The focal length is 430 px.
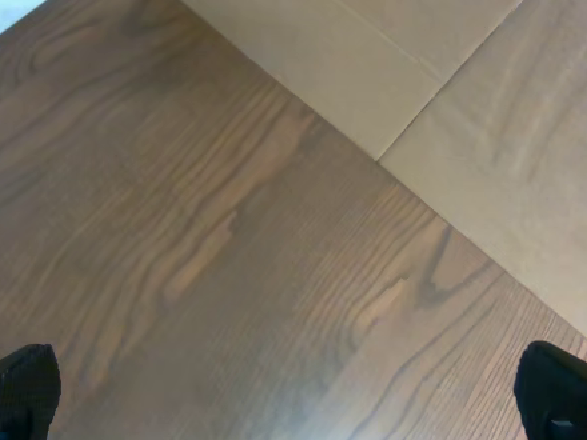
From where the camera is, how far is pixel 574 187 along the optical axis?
342 millimetres

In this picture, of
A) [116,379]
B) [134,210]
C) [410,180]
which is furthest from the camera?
[410,180]

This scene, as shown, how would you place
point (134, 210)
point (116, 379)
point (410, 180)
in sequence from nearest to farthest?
point (116, 379)
point (134, 210)
point (410, 180)

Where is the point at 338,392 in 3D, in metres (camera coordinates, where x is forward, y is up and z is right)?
(0.448, -0.179, 0.046)

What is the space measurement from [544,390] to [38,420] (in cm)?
10.2

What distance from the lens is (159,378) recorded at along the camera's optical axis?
425 millimetres

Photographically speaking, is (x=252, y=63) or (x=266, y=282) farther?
(x=252, y=63)

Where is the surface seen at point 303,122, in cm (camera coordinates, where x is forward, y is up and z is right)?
(52.0, 11.7, 1.2)

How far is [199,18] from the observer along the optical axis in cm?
53.5

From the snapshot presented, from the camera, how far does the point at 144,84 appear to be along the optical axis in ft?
1.646

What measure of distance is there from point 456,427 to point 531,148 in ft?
0.985

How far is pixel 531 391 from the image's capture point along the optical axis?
8.8 cm

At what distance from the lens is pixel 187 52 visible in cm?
52.0

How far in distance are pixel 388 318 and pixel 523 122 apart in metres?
0.245

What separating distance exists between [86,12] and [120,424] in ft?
1.524

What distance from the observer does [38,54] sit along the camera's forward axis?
1.609 feet

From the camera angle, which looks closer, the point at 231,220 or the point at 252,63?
the point at 231,220

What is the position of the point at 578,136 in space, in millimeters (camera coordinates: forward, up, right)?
(305, 59, 201)

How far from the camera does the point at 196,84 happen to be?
1.678 ft

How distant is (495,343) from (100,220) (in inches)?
17.89

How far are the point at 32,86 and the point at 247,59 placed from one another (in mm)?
246

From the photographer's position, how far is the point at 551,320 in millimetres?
502
